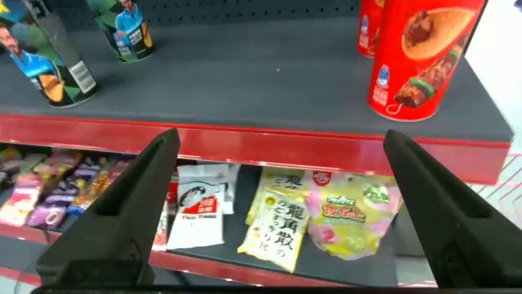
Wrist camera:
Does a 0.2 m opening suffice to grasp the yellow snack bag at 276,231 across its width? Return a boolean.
True
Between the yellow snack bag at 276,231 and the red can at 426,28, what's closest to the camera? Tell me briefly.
The red can, I think.
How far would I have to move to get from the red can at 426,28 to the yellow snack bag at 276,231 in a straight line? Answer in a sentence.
It's about 0.509 m.
